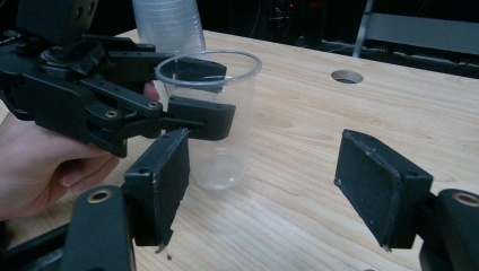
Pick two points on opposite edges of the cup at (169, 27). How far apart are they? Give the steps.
Physical span ≈ 5.6 cm
Edge pixels: (137, 27), (201, 27)
Span in the image = 201 − 137 = 64 px
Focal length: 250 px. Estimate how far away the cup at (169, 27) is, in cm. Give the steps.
Depth = focal length × physical span ÷ span in the image = 250 × 5.6 ÷ 64 = 21.9 cm
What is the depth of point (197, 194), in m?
0.231
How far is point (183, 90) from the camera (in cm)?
15.4
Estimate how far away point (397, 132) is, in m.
0.288
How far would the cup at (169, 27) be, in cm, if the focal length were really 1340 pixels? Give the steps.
Depth = focal length × physical span ÷ span in the image = 1340 × 5.6 ÷ 64 = 117.2 cm
